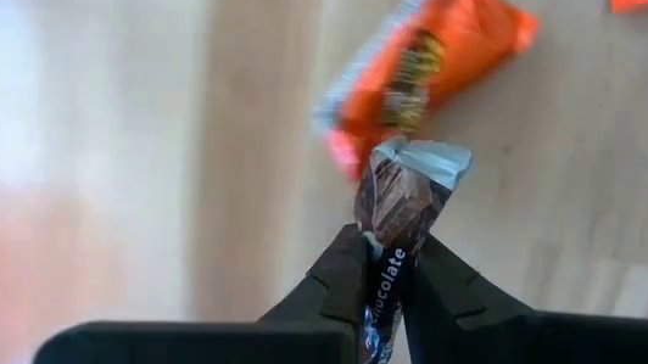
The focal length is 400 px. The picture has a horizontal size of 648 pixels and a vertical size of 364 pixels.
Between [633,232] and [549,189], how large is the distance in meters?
0.030

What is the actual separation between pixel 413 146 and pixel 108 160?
147mm

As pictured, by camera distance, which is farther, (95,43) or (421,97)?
(95,43)

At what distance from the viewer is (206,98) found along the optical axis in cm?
15.9

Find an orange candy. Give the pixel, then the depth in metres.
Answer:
(422,62), 0.114 metres

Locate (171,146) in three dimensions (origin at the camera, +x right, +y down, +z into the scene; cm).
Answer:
(-6.4, -1.5, 16.9)

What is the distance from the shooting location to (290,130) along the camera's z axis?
0.151 metres

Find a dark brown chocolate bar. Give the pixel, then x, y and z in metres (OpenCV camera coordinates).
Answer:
[393,215], at (0.016, 0.008, 0.087)

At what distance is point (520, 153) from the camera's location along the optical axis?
0.128m

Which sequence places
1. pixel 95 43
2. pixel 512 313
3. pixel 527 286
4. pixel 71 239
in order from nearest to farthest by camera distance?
pixel 512 313
pixel 527 286
pixel 95 43
pixel 71 239

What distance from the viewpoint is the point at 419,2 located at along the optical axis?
0.116m

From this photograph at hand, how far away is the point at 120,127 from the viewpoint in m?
0.174

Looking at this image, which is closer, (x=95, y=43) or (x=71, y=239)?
(x=95, y=43)

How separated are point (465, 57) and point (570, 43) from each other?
0.036 metres

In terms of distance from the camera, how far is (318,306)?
2.48 inches

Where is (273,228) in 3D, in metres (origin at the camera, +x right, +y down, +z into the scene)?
(-0.020, 0.019, 0.162)

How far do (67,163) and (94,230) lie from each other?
0.033 metres

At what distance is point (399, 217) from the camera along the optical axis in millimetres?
87

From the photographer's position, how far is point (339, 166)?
148 mm
